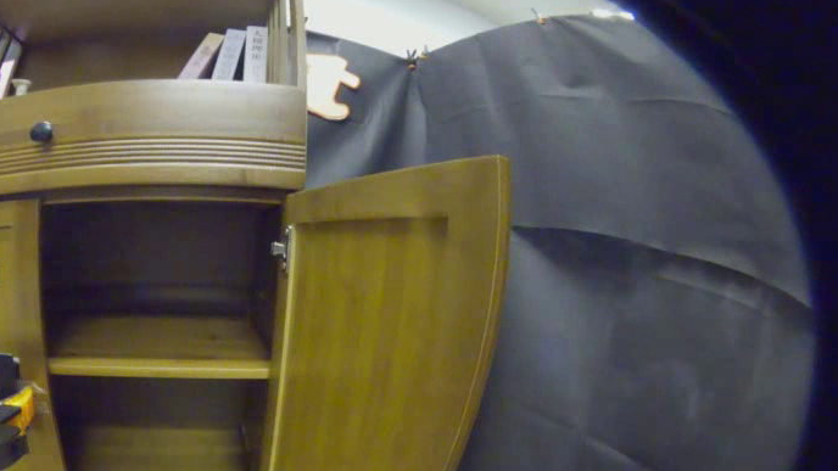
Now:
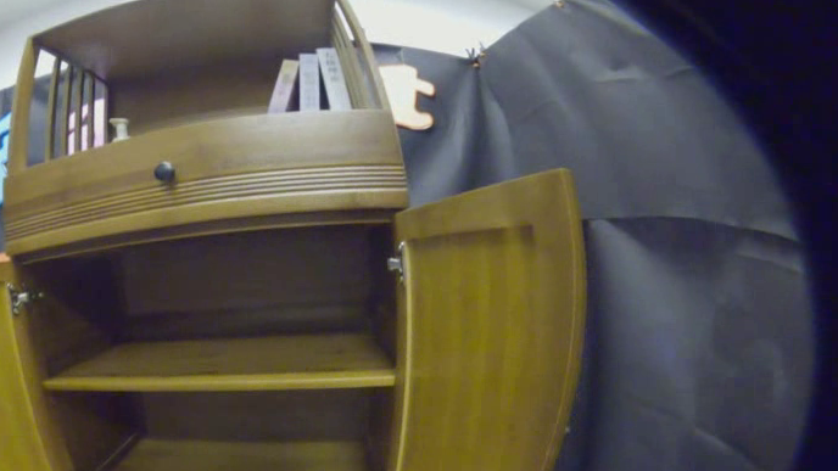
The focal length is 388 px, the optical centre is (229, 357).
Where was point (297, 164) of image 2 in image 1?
[190, 134]
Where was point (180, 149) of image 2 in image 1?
[66, 109]
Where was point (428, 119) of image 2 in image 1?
[344, 111]
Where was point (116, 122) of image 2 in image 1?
[18, 83]
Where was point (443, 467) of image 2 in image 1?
[321, 468]
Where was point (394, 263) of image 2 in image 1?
[278, 248]
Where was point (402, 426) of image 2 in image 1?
[276, 421]
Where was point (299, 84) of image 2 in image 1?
[217, 57]
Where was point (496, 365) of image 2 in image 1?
[386, 365]
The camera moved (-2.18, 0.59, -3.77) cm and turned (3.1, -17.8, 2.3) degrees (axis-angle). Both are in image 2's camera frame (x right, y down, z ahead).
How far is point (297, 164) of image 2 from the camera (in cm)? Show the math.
Match in image 1: (190, 134)
Lens distortion: too large to triangulate
Depth by eye ≈ 39.9 cm
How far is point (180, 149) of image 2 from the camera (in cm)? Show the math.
Match in image 1: (66, 109)
Lens distortion: too large to triangulate
Depth by eye ≈ 41.7 cm
